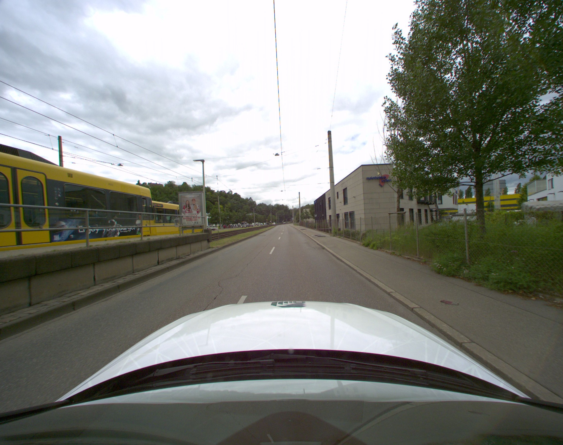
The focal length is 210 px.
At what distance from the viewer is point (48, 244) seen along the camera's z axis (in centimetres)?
621

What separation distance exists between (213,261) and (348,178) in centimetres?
2395

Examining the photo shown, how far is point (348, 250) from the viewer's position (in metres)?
10.4

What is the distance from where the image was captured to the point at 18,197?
563cm

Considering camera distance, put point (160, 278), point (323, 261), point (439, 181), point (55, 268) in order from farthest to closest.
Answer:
point (323, 261) > point (439, 181) > point (160, 278) > point (55, 268)

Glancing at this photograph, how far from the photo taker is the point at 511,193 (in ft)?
227

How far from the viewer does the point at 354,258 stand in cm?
837

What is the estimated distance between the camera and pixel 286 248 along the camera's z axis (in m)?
12.6

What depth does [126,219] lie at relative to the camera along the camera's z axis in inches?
364

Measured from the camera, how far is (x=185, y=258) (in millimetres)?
8688

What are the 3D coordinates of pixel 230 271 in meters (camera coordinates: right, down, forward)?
(-1.77, 1.58, 6.77)

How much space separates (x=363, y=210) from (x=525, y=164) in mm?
17692

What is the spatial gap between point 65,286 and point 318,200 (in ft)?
173

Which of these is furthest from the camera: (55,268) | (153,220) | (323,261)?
(153,220)

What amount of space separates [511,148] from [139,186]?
1439cm

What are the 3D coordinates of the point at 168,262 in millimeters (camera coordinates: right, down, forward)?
(-4293, 1492, 7700)

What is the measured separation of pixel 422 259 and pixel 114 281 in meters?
8.89

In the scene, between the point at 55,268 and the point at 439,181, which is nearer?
the point at 55,268

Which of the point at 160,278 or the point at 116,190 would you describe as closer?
the point at 160,278

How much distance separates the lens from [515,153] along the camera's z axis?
596cm

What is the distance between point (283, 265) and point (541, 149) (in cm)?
795

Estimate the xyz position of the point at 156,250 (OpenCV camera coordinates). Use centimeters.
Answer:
(-442, 99, 724)

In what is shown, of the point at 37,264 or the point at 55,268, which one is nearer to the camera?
the point at 37,264
